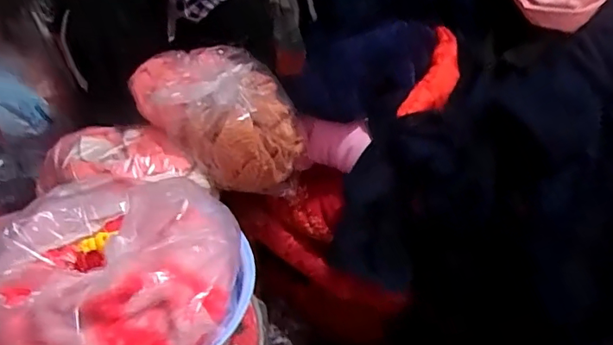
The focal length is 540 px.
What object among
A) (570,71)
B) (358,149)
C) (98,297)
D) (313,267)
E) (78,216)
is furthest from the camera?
(313,267)

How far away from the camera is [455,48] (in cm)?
74.8

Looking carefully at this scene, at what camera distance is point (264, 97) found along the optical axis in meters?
0.748

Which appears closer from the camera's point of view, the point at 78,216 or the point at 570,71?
the point at 78,216

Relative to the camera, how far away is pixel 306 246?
903 mm

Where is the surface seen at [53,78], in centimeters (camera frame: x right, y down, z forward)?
(-48.7, -18.0, 103.6)

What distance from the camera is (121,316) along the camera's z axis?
487mm

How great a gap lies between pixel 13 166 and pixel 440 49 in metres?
0.866

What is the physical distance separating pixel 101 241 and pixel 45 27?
57.9cm

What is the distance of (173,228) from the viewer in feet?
1.884

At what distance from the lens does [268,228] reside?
89.5cm

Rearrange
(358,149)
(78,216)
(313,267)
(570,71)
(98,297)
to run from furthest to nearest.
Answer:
(313,267) > (358,149) > (570,71) > (78,216) > (98,297)

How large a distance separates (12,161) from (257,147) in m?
0.626

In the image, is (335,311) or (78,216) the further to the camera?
(335,311)

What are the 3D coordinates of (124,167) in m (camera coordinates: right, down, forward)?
(-0.242, -0.006, 0.717)

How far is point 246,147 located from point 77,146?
0.721ft

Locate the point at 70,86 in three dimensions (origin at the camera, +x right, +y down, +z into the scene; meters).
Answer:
(-0.452, -0.164, 1.032)

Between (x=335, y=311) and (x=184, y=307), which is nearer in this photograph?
(x=184, y=307)

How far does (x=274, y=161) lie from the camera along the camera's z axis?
2.485 feet

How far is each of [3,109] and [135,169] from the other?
466 millimetres

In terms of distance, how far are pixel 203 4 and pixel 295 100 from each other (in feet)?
0.832

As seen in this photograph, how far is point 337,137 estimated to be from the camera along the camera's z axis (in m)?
0.795

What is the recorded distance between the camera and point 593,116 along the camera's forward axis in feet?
2.242
